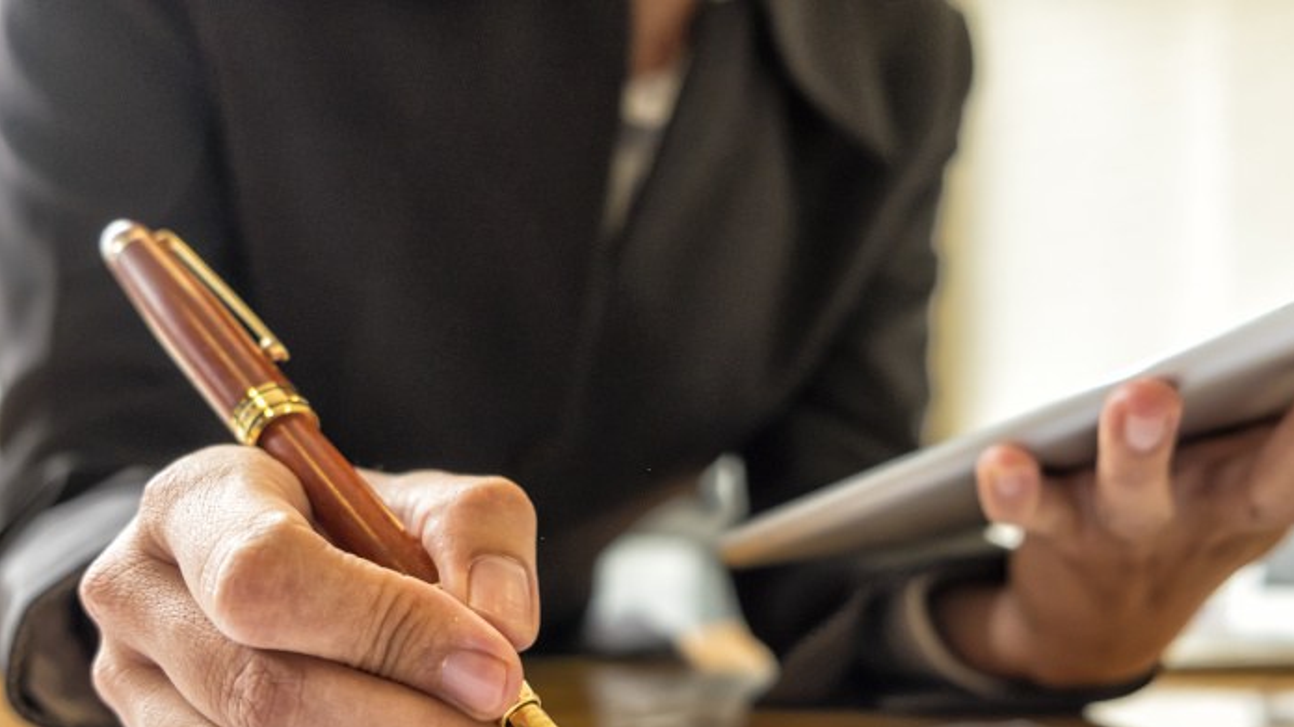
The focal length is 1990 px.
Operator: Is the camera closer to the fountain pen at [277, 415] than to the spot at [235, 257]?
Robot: yep
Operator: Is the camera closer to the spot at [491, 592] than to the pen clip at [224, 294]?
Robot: yep
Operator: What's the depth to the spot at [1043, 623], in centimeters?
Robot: 52.6 cm
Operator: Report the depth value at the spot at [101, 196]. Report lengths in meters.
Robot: 0.492 m
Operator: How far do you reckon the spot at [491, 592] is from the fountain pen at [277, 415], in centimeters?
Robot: 5.8 cm
